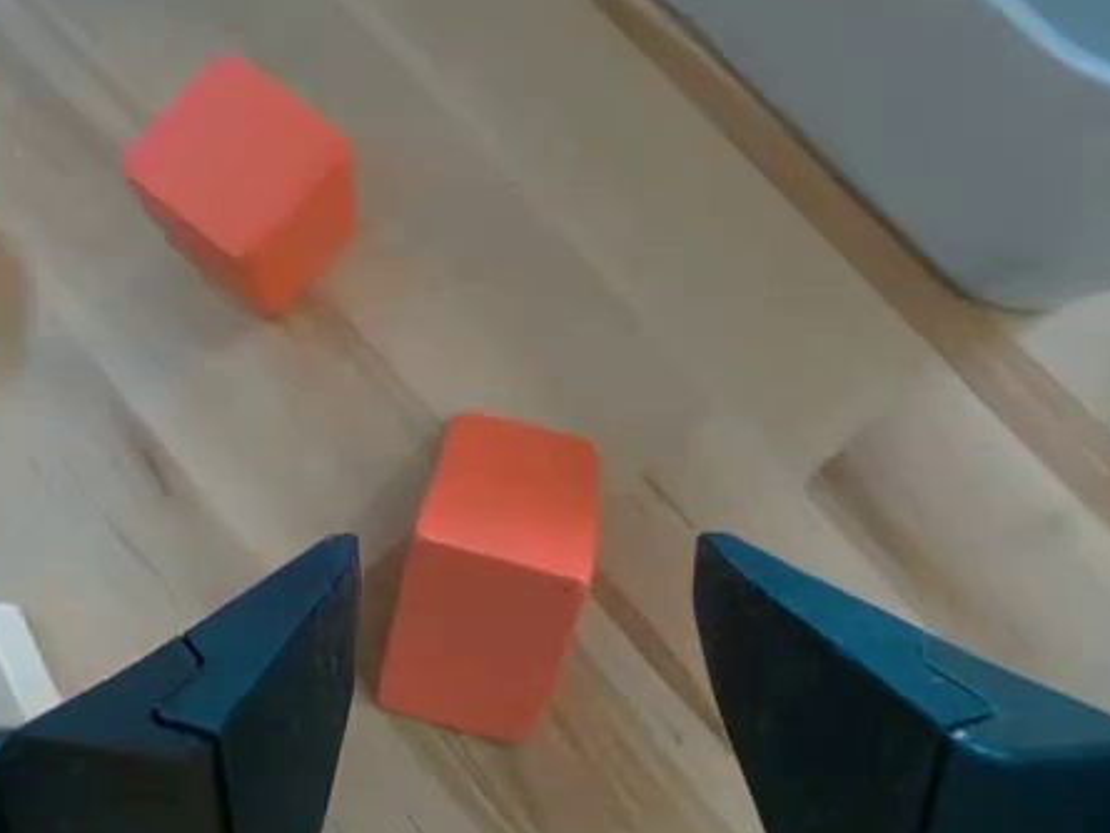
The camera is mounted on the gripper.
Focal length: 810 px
Estimate the distance between the camera and the orange cube located at [497, 579]. (in meters) Tell me briefly.

About 0.130 metres from the camera.

What's the grasp width for the orange cube located at [497, 579], in meters? Tell me briefly.

Close to 0.029 metres.

length the orange cube located at [497, 579] please
(in meters) Answer in a sentence.

I'd put the orange cube located at [497, 579] at 0.057 metres.

